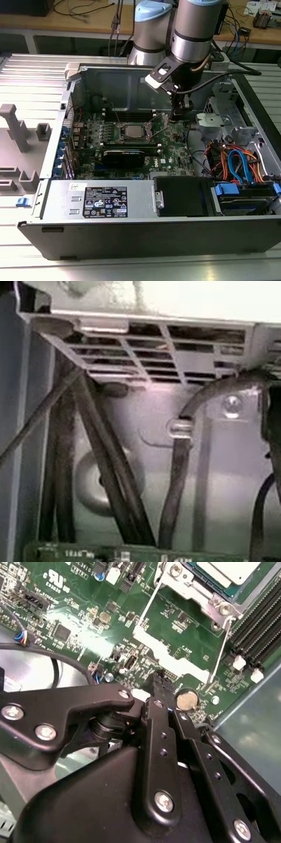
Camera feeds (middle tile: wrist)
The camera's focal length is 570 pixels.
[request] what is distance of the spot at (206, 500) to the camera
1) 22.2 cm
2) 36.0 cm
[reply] 1)
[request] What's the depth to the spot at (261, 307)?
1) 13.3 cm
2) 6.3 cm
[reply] 1)
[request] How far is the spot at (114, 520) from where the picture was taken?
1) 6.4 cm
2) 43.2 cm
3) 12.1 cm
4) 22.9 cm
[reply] 4)
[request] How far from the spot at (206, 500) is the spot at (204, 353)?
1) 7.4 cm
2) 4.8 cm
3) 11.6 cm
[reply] 1)
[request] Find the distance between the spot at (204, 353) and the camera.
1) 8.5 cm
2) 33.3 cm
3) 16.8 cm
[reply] 3)
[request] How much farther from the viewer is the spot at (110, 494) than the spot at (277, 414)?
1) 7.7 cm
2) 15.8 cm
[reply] 1)
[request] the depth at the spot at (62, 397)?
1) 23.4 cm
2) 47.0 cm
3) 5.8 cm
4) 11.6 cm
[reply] 1)
